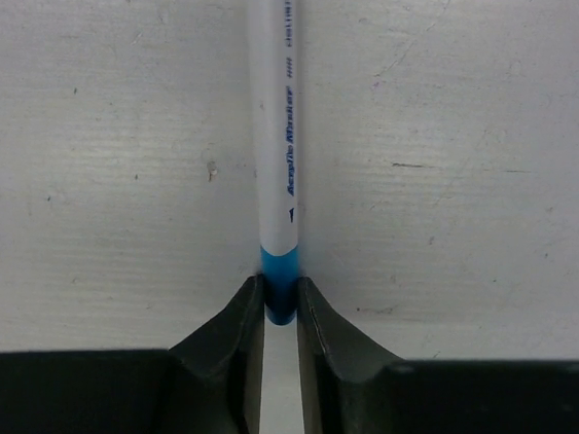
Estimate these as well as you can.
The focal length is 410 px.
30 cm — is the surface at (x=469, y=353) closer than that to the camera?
yes

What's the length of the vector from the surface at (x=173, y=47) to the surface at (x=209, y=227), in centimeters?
5.9

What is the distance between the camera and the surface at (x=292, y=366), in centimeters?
16.8

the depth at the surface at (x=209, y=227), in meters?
0.141

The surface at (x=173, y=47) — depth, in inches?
4.6

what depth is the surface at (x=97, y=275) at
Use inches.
5.9

